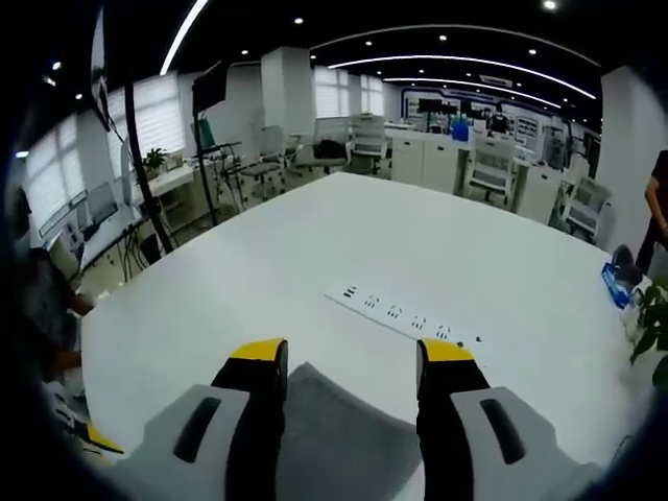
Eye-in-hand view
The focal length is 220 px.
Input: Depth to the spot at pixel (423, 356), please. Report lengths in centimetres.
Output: 8.9 centimetres
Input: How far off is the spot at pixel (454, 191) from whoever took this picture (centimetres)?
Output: 229.4 centimetres
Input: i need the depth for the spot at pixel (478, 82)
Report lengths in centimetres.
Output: 412.5 centimetres
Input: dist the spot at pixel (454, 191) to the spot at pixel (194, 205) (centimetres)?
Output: 329.8 centimetres
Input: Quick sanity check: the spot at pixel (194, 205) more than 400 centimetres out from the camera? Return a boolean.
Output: false
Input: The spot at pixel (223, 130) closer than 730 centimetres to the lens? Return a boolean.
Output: true
